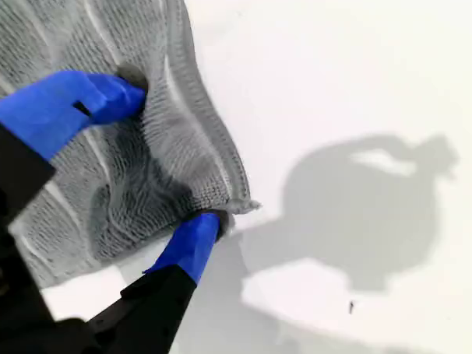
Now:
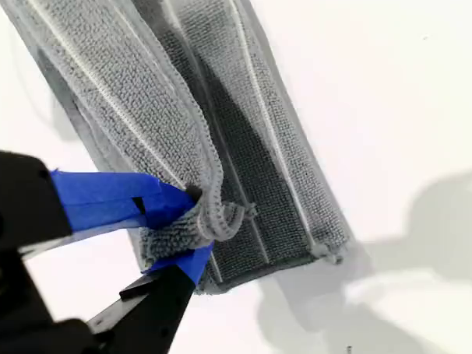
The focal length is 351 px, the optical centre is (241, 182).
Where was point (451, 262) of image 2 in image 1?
out of view
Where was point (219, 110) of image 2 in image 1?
out of view
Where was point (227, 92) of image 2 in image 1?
out of view
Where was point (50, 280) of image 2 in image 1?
out of view
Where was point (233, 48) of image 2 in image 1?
out of view
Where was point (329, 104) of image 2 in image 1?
out of view
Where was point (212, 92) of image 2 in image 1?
out of view
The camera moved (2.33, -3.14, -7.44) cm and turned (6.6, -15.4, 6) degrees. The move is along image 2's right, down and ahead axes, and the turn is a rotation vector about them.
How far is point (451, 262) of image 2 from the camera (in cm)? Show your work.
Same point in image 1: out of view, so can't triangulate
Depth ≈ 14.7 cm
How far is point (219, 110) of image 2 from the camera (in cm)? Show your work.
Same point in image 1: out of view, so can't triangulate
Depth ≈ 15.8 cm
